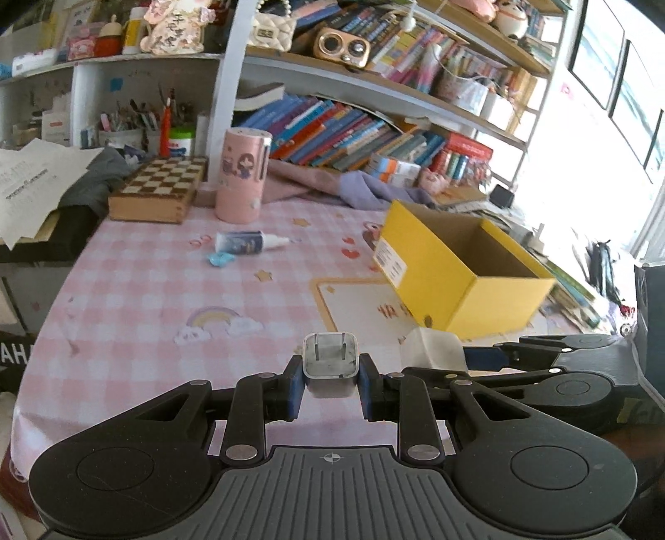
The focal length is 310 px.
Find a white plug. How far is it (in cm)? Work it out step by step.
Position in the image: (331, 362)
Opposite edges: (330, 332), (330, 397)
Size in pixels = 397 - 332 = 65 px
Actual size ≈ 3.0 cm
Distance from the camera = focal length × actual size / size in pixels = 310 × 3.0 / 65 = 14.3 cm
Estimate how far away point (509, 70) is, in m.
0.726
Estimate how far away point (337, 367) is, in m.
0.132
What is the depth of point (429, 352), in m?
0.213
